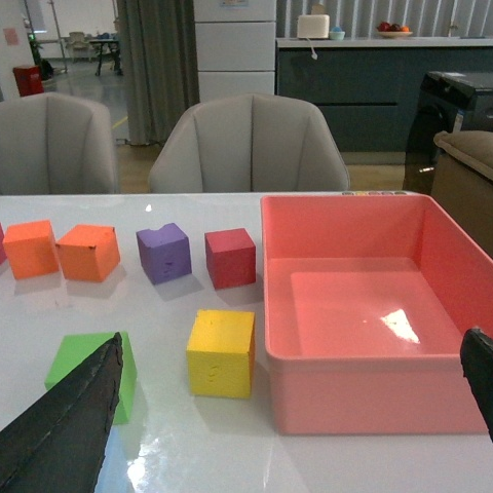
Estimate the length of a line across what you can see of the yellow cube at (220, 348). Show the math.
Physical span ≈ 8.5 cm
Edge pixels: (220, 310), (220, 396)
Span in the image = 396 − 310 = 86 px
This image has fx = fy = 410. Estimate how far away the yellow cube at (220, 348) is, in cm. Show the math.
Distance = focal length × physical span / span in the image = 410 × 8.5 / 86 = 40.5 cm
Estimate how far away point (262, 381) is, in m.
0.428
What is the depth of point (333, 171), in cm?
96.8
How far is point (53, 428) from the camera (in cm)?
7.0
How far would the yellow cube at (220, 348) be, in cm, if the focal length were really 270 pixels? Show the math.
Distance = focal length × physical span / span in the image = 270 × 8.5 / 86 = 26.7 cm
